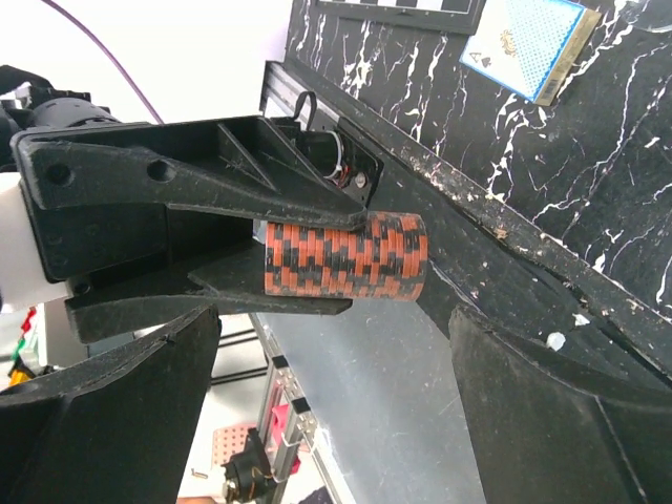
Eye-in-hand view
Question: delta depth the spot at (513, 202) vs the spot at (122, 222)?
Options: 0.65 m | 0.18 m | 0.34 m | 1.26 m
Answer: 0.18 m

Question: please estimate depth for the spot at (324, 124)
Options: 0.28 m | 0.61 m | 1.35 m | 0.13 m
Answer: 0.61 m

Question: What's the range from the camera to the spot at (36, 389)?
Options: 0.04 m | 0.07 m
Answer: 0.07 m

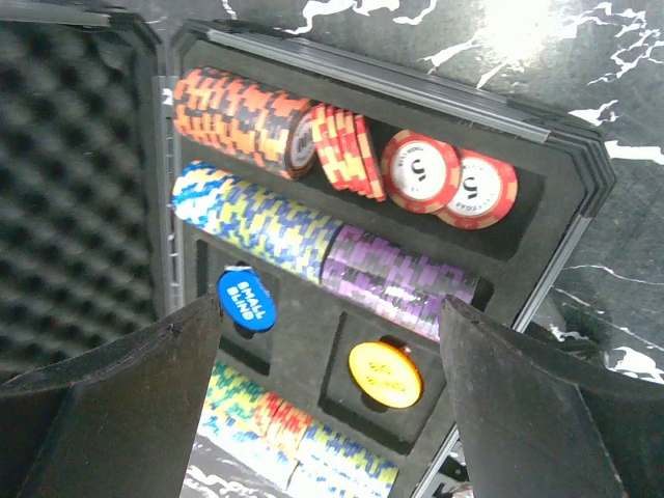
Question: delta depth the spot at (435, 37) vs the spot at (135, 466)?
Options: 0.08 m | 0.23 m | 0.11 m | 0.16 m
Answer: 0.11 m

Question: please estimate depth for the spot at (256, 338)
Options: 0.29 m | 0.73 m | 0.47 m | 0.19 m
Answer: 0.29 m

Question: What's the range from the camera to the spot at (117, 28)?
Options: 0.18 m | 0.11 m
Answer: 0.18 m

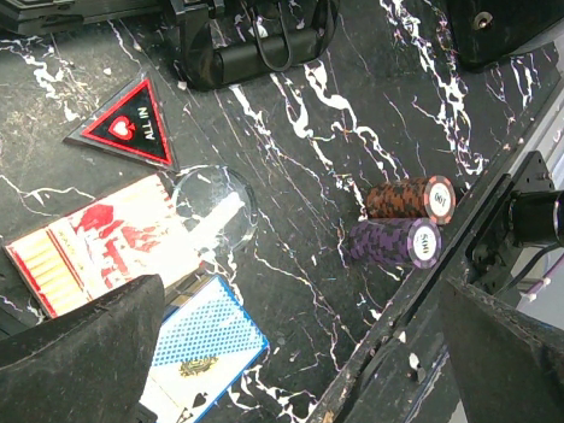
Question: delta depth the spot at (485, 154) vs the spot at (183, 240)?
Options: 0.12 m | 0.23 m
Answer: 0.23 m

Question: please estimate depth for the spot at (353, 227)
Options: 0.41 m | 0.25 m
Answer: 0.41 m

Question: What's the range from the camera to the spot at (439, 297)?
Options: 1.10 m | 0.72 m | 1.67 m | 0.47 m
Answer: 0.47 m

